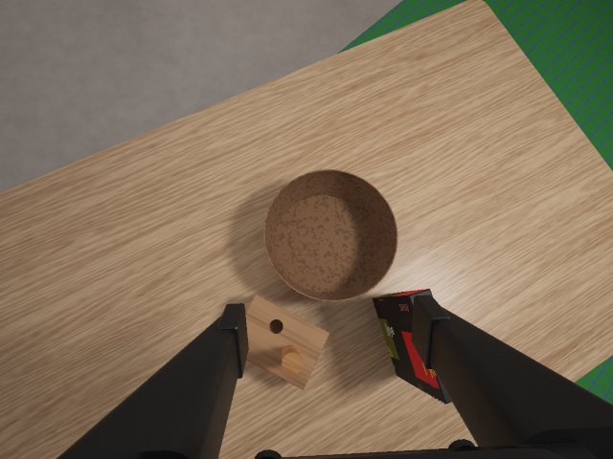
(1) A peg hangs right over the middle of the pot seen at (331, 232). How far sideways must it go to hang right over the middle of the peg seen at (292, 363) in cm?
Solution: 10
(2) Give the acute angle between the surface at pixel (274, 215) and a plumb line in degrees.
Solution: 10
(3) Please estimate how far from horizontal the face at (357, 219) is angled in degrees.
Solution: 1
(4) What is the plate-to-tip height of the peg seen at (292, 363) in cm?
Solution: 4
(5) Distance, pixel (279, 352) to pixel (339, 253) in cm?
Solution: 10
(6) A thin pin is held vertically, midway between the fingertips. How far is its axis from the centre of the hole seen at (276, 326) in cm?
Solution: 2
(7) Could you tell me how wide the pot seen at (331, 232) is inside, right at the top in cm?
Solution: 11
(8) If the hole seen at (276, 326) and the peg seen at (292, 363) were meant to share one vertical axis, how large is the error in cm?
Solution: 2
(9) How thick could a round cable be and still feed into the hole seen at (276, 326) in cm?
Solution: 1
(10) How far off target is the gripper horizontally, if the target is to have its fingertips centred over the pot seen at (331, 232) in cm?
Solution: 7
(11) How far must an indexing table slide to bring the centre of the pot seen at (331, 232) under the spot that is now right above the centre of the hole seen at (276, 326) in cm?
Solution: 8
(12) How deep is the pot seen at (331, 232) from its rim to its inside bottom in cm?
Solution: 4
